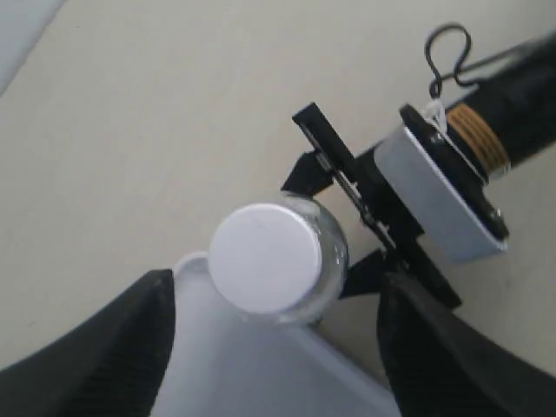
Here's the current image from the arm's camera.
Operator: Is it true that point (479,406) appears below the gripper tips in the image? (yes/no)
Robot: yes
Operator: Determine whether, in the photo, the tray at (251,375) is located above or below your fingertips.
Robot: below
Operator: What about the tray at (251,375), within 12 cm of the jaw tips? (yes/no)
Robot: no
